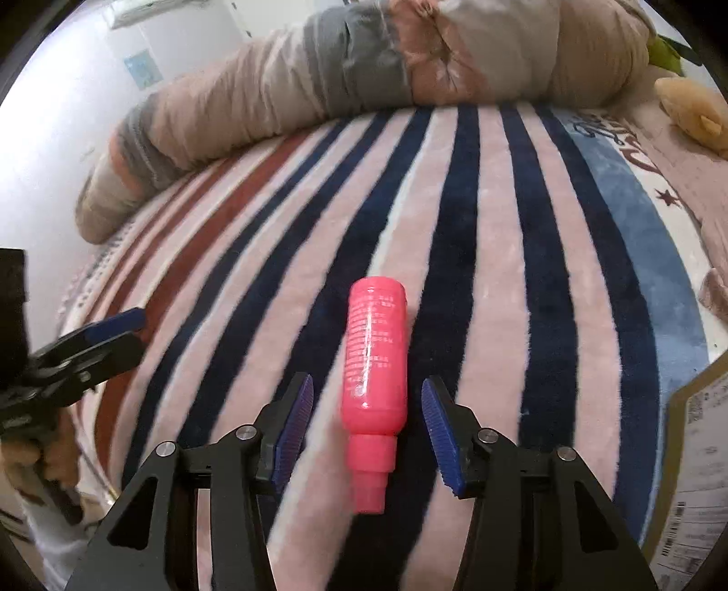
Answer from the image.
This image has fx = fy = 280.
Please work out how wide the pink plastic bottle is. -> 0.030 meters
Which is the far one, the striped blanket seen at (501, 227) or the pink plastic bottle? -> the striped blanket
